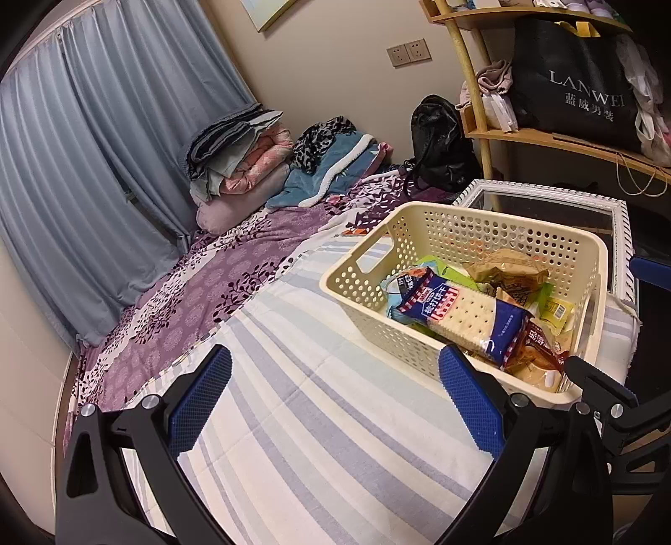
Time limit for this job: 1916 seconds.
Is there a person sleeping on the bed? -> No, nobody is there.
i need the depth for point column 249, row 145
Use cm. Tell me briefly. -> That's 108.5 cm.
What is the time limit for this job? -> 1916 seconds
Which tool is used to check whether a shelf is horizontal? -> A spirit level
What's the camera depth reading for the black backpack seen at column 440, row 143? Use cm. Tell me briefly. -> Around 63.7 cm.
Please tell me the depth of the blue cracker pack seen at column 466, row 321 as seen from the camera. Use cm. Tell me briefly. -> Estimated at 18.5 cm.
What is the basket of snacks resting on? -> It is resting on a bed with a striped sheet.
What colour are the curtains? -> Greyish blue
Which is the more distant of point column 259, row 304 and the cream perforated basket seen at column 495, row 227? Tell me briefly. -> Probably point column 259, row 304.
